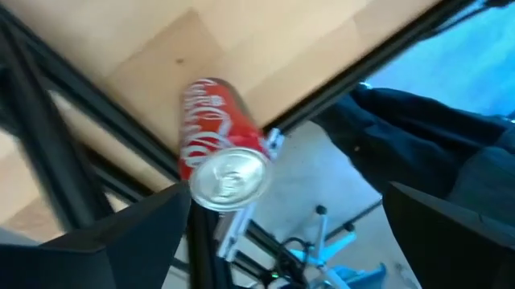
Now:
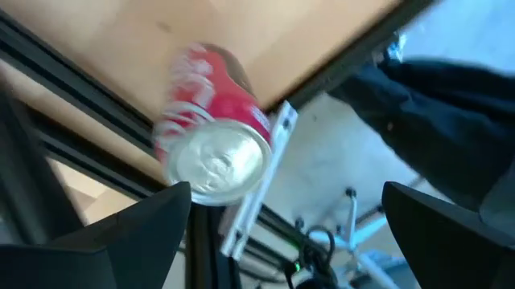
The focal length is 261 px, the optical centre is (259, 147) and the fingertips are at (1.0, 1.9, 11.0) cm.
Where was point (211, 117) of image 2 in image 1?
[227, 142]
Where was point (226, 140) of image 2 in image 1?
[238, 161]
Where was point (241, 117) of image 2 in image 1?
[249, 142]
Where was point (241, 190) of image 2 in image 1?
[246, 199]
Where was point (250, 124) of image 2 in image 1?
[257, 148]
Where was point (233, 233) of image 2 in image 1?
[228, 239]
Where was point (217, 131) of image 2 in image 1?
[232, 153]
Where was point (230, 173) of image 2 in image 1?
[239, 186]
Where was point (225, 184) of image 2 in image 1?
[235, 194]
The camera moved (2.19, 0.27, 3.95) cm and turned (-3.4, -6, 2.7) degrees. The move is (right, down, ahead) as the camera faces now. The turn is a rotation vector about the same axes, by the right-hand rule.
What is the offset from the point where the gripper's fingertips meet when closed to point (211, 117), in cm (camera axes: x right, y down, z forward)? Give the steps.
In image 1: (227, 142)
Lens distortion: small
With the camera's turn undone = (227, 142) rotated by (3.4, 6, -2.7) degrees = (254, 127)
Shift in x = 254 - 211 = 43 px
Pixels from centre = 254 - 259 = -5 px
Depth = (focal length × move right - pixels from centre × move ahead) / shift = (261 × 2.19 - (-5) × 3.95) / 43 = (571.59 - (-19.75)) / 43 = 591.34 / 43 = 13.8 cm
Right of the camera = (x - centre x) × depth / focal length = (211 - 259) × 13.8 / 261 = -2.5 cm
Down from the camera = (y - centre y) × depth / focal length = (117 - 147) × 13.8 / 261 = -1.6 cm
Offset = (right, down, depth) - fingertips = (-2.5, -1.6, 13.8) - (1.0, 1.9, 11.0) = (-3.5, -3.5, 2.8) cm
Between the fingers? no
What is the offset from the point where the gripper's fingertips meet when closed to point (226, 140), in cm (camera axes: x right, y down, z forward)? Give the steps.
In image 1: (238, 161)
Lens distortion: small
With the camera's turn undone = (238, 161) rotated by (3.4, 6, -2.7) degrees = (266, 146)
Shift in x = 266 - 226 = 40 px
Pixels from centre = 266 - 259 = 7 px
Depth = (focal length × move right - pixels from centre × move ahead) / shift = (261 × 2.19 - 7 × 3.95) / 40 = (571.59 - 27.65) / 40 = 543.94 / 40 = 13.6 cm
Right of the camera = (x - centre x) × depth / focal length = (226 - 259) × 13.6 / 261 = -1.7 cm
Down from the camera = (y - centre y) × depth / focal length = (140 - 147) × 13.6 / 261 = -0.4 cm
Offset = (right, down, depth) - fingertips = (-1.7, -0.4, 13.6) - (1.0, 1.9, 11.0) = (-2.7, -2.3, 2.6) cm
Between the fingers? no
